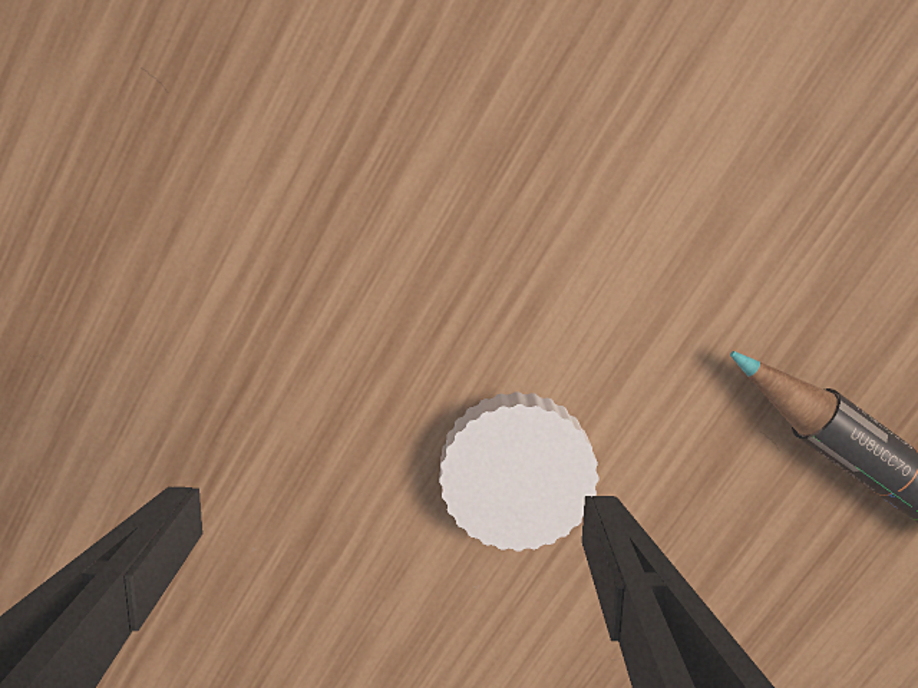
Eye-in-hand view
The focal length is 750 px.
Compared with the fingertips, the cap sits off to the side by one inch right.
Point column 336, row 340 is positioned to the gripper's left.
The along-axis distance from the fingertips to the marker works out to four inches.
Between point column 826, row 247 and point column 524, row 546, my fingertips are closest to point column 524, row 546.
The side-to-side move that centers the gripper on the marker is five inches right.
